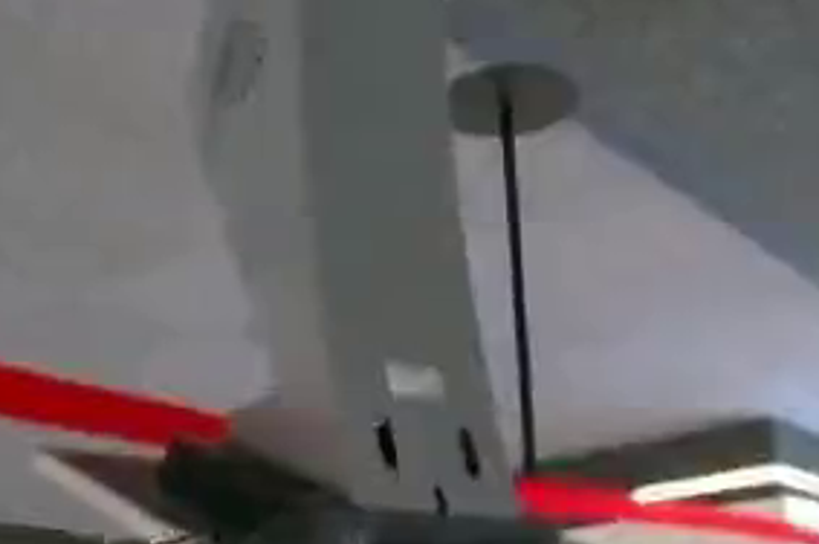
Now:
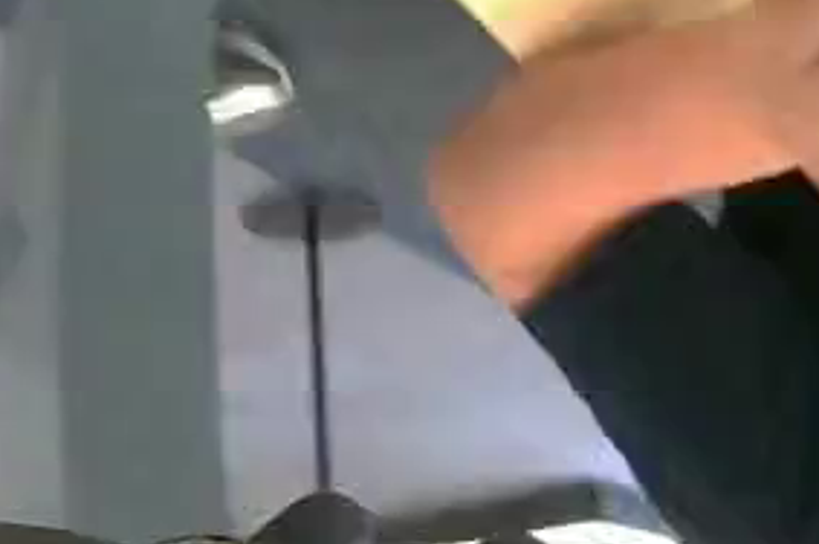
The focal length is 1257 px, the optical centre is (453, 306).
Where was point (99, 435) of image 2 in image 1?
[351, 243]
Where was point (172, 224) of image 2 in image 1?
[413, 37]
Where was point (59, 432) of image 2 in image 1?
[311, 237]
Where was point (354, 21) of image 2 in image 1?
out of view
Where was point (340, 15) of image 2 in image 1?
out of view
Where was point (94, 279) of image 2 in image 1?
[339, 84]
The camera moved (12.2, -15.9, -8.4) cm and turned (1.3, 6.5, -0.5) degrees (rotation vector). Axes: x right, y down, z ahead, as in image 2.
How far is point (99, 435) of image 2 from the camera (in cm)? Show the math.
Same point in image 1: (351, 243)
Lens distortion: small
Without the rotation = (351, 243) rotated by (-1.3, -6.5, 0.5) degrees = (206, 269)
Parallax in y = 269 − 435 = -166 px
Pixels from centre = 269 − 306 = -37 px
Depth = (focal length × move down − pixels from centre × move ahead) / parallax = (1257 × (-15.9) − (-37) × (-8.4)) / (-166) = (-19986.3 − 310.8) / (-166) = -20297.1 / (-166) = 122.3 cm
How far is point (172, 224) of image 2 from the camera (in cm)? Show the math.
Same point in image 1: (413, 37)
Lens distortion: small
Without the rotation = (413, 37) rotated by (-1.3, -6.5, 0.5) degrees = (272, 63)
Parallax in y = 63 − 224 = -161 px
Pixels from centre = 63 − 306 = -243 px
Depth = (focal length × move down − pixels from centre × move ahead) / parallax = (1257 × (-15.9) − (-243) × (-8.4)) / (-161) = (-19986.3 − 2041.2) / (-161) = -22027.5 / (-161) = 136.8 cm
